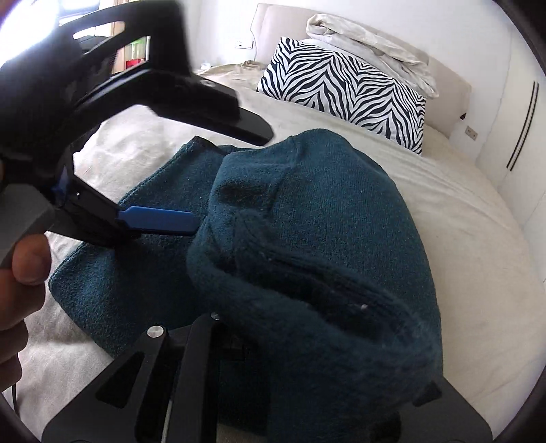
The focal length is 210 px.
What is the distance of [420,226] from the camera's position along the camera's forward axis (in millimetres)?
257

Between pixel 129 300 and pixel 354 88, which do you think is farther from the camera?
pixel 354 88

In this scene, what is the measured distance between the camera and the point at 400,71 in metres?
0.546

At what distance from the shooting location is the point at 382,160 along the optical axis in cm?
38.5

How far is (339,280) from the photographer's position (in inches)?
3.99

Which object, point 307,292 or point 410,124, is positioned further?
point 410,124

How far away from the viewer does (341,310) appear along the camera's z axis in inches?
3.71

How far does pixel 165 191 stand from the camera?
184 mm

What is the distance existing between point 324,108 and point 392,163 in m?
0.282

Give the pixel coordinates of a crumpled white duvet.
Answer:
(369,44)

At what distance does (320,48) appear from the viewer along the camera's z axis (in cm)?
50.9

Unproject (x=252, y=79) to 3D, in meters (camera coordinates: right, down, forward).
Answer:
(-0.074, -0.586, 0.746)

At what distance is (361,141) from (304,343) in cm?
47.8

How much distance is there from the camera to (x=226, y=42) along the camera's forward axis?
1769mm

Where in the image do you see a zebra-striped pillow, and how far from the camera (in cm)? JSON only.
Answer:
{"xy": [345, 92], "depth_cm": 52.2}

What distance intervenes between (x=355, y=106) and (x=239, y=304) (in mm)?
634

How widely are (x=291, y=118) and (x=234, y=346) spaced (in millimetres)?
474

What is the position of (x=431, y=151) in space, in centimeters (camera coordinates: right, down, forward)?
(62.4, -26.3, 60.7)

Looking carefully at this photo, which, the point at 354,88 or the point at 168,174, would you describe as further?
the point at 354,88
